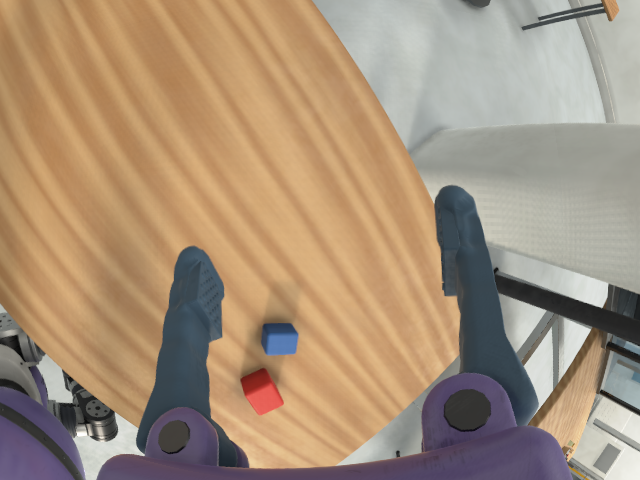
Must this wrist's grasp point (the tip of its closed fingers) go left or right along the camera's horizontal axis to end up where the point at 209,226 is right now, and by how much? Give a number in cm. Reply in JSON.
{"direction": "left", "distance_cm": 15.4}

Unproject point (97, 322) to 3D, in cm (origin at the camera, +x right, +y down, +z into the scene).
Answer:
(-33.3, 12.4, 37.0)

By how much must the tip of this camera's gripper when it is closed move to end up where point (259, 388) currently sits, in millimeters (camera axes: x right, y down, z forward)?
(-95, 231, 305)

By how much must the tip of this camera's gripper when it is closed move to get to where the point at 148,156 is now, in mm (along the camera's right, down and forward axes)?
(-229, -113, 225)

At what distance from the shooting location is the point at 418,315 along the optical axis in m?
0.600

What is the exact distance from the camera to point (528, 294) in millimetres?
908

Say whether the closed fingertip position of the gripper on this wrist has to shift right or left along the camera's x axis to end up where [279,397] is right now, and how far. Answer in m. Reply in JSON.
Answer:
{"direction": "left", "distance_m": 0.066}

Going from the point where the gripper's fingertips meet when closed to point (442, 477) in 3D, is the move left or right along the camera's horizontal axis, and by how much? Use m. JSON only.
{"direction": "right", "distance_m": 0.016}

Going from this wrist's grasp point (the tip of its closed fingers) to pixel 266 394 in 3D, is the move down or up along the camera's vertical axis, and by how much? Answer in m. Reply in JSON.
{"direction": "down", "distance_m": 0.244}

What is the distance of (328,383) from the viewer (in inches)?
21.65

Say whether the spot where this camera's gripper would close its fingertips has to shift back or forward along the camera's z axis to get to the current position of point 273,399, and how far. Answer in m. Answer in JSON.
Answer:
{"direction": "forward", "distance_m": 0.317}

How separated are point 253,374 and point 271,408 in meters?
0.065

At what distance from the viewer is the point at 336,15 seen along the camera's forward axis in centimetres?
108.9

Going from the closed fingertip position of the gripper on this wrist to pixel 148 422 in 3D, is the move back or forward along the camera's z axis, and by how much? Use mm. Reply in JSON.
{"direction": "back", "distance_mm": 72}

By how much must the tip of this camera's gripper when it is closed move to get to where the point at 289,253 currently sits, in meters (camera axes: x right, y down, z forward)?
(-0.046, 0.019, 0.331)

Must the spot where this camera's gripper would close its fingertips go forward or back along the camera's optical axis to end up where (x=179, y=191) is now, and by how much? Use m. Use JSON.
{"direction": "forward", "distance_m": 0.251}

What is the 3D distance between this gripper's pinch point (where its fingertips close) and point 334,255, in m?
0.362

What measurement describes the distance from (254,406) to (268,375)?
0.058 metres

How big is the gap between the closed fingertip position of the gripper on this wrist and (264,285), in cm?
34.3

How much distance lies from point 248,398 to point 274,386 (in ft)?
0.153
